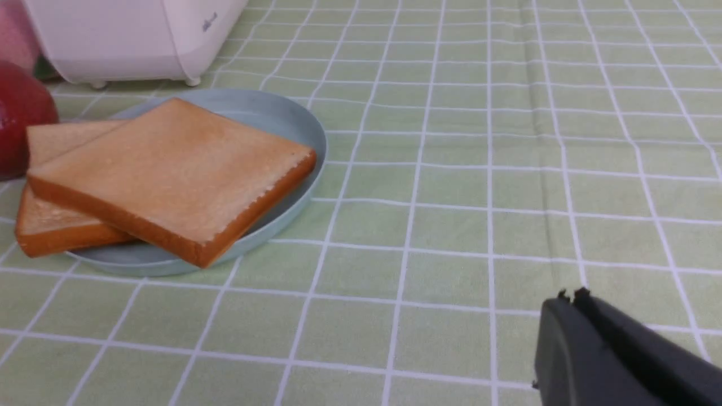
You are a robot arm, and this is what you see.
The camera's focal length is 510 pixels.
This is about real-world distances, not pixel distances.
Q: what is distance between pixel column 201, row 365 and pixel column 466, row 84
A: About 30.4 cm apart.
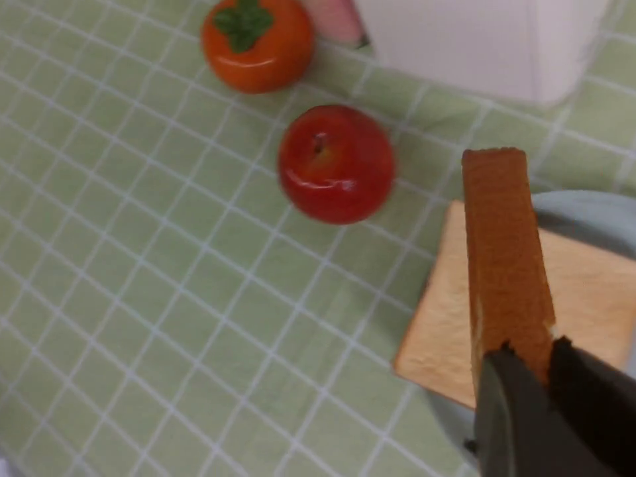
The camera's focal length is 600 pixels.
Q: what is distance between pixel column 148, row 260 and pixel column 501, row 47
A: About 32.1 cm apart.
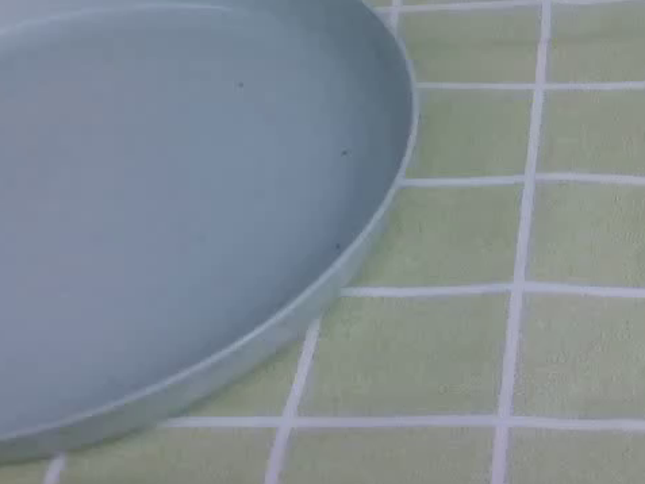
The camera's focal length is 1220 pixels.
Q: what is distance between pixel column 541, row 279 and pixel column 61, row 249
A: About 12.4 cm apart.
